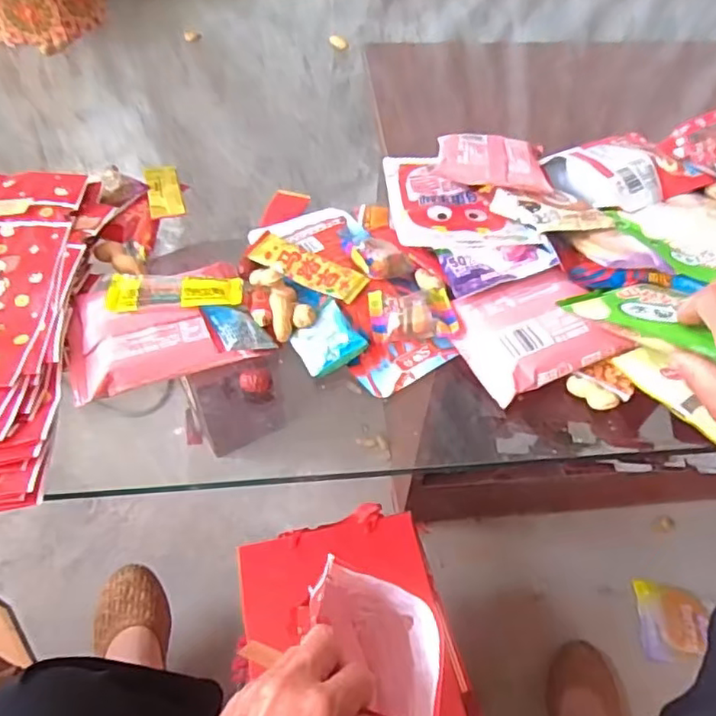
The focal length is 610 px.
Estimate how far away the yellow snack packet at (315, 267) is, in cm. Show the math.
Edge pixels: (252, 244), (360, 293)
Real span ≈ 9.9 cm
Span in pixels = sqrt((360 - 252)^2 + (293 - 244)^2) = 119 px
Depth = focal length * real span / span in pixels = 610 * 9.9 / 119 = 50.7 cm
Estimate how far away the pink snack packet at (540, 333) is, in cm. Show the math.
Edge pixels: (457, 350), (584, 290)
Real span ≈ 10.8 cm
Span in pixels = sqrt((584 - 457)^2 + (350 - 290)^2) = 140 px
Depth = focal length * real span / span in pixels = 610 * 10.8 / 140 = 47.1 cm
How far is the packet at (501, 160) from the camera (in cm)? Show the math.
Edge pixels: (436, 168), (548, 182)
Real span ≈ 10.8 cm
Span in pixels = sqrt((548 - 436)^2 + (182 - 168)^2) = 113 px
Depth = focal length * real span / span in pixels = 610 * 10.8 / 113 = 58.3 cm
